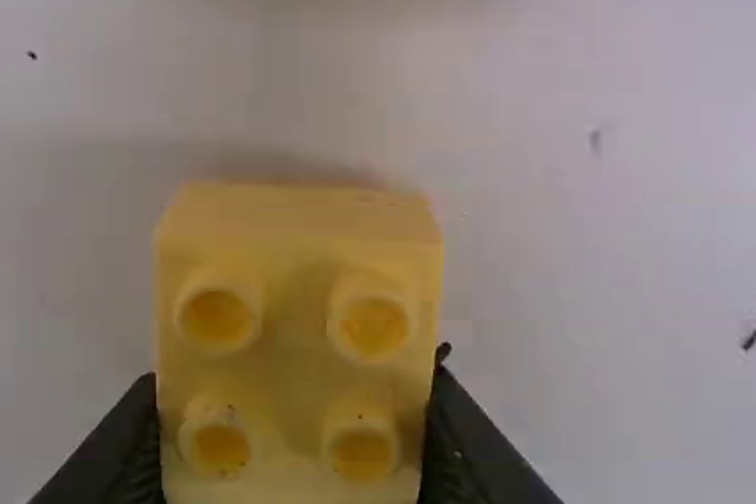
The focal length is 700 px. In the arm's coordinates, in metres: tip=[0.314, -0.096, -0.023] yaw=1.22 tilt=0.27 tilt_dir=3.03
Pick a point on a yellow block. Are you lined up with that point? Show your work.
Yellow block: at (295, 346)
Spot straight below the gripper: (292, 407)
Error right in the image ≈ 0.001 m
Error up in the image ≈ 0.015 m
Image right, in the arm's axes = (cos(yaw), sin(yaw)) = (cos(1.22), sin(1.22)) = (0.344, 0.939)
Image up, in the arm's axes = (-sin(yaw), cos(yaw)) = (-0.939, 0.344)
Move = error right × image right + error up × image up = 0.001 × (0.344, 0.939) + 0.015 × (-0.939, 0.344) = (-0.014, 0.006) m
Target = tip + move = (0.314, -0.096) + (-0.014, 0.006) = (0.300, -0.090) m
Length of the move = √((-0.014)² + 0.006²) = 0.015 m
Lined up (within 0.02 m)? 0.015 < 0.02, so yes
